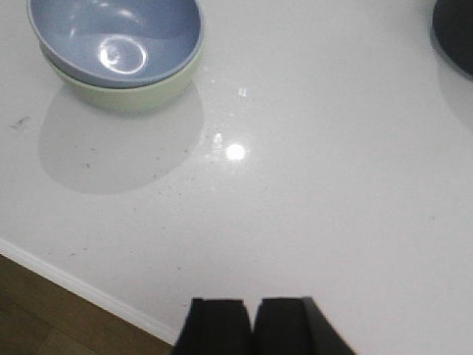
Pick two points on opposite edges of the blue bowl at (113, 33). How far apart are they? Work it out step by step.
Real span ≈ 12.8 cm
Edge pixels: (36, 34), (202, 34)
Apparent span = 202 - 36 = 166 px
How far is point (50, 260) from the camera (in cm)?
36.4
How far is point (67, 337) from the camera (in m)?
1.080
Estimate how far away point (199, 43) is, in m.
0.394
